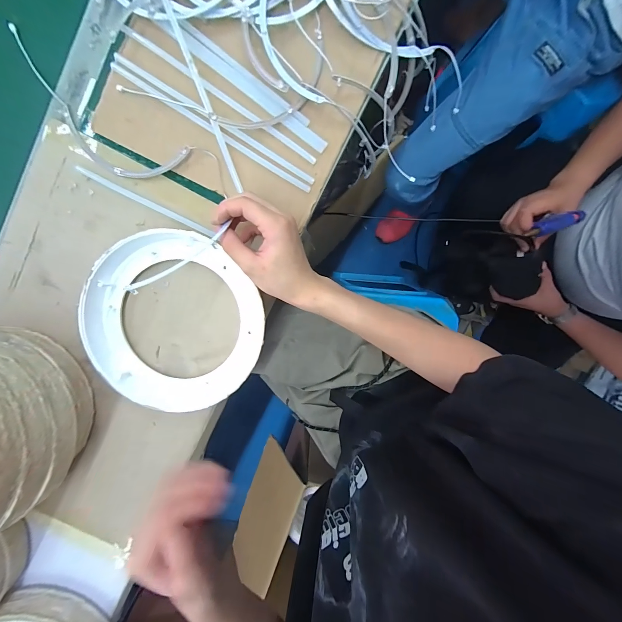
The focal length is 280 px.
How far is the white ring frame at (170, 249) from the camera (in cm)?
35.7
